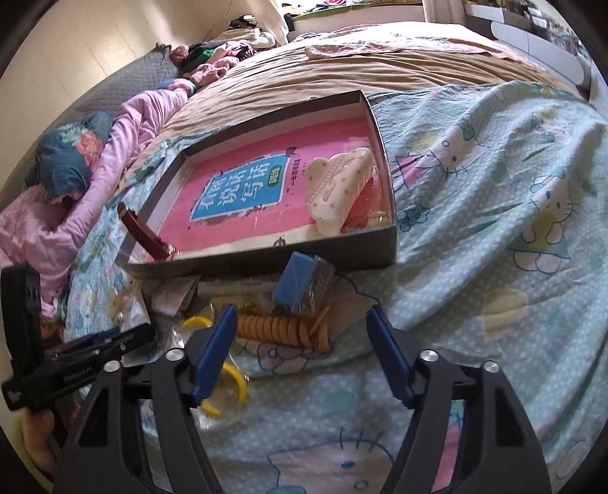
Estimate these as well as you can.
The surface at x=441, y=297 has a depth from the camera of 11.5 centimetres.
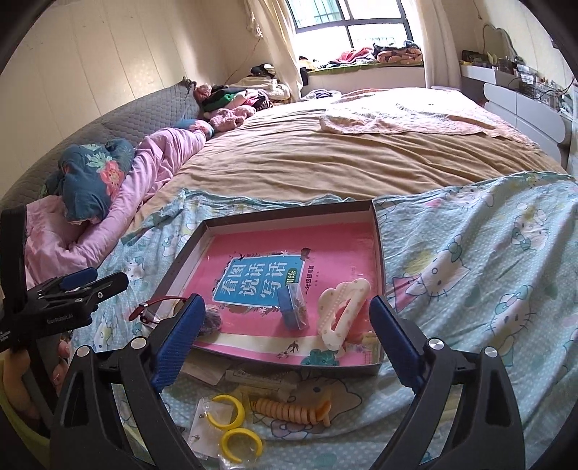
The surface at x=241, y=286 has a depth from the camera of 29.4 centimetres.
